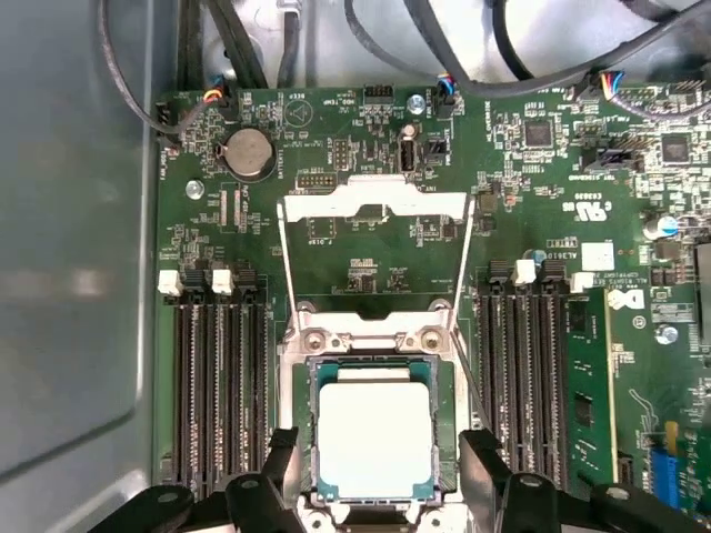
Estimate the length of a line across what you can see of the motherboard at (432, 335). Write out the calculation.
True size ≈ 17.2 cm
Endpoints: (432, 87), (432, 508)
Apparent size = 508 - 87 = 421 px
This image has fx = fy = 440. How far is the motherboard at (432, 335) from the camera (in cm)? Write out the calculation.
Distance from the camera = focal length * true size / apparent size = 440 * 17.2 / 421 = 18.0 cm
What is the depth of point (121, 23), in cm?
16.4
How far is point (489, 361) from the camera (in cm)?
17.8
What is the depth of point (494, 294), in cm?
17.1
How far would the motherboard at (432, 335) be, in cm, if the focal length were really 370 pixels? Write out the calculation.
Distance from the camera = focal length * true size / apparent size = 370 * 17.2 / 421 = 15.1 cm
